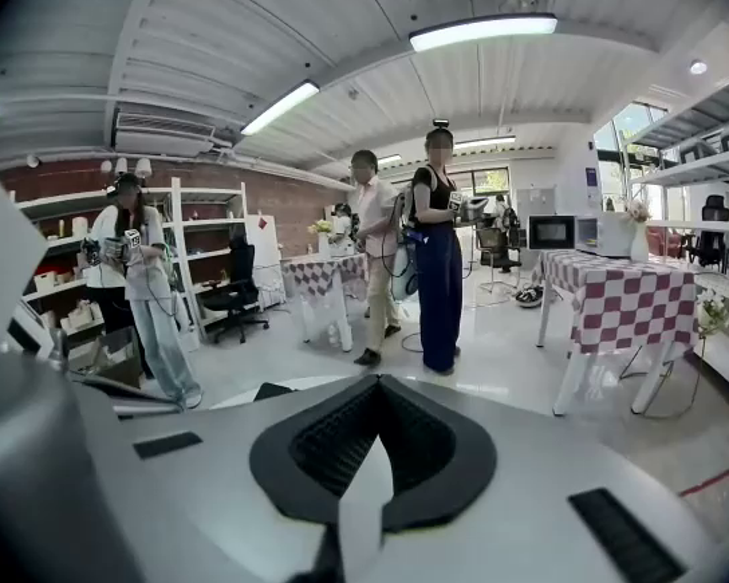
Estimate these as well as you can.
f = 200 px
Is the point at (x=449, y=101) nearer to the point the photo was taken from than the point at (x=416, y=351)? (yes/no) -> No
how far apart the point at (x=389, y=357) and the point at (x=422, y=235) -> 0.99 meters
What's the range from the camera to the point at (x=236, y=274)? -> 2.34 meters
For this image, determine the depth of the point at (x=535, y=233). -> 1.10 meters
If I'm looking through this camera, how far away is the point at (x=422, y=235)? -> 1.11 meters
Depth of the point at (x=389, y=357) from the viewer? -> 1.58 meters
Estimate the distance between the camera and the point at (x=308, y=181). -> 4.56 meters
